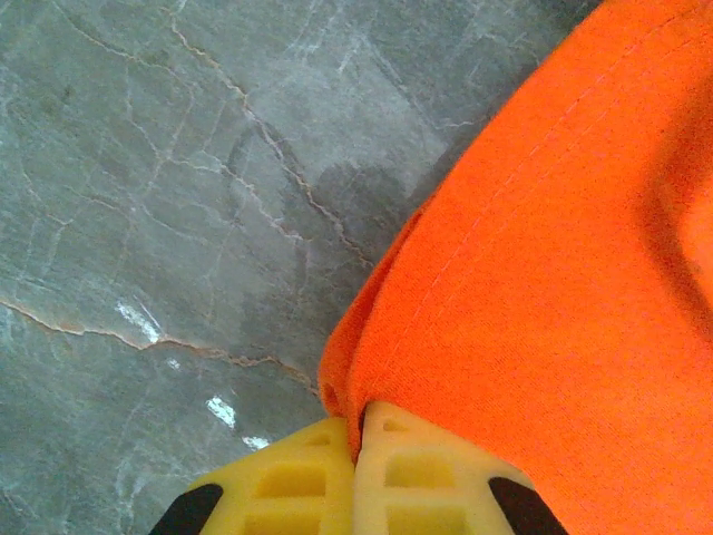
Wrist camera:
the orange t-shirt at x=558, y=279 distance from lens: 10.5 cm
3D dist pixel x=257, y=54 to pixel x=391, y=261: 5.8 cm
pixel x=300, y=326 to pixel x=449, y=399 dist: 4.1 cm
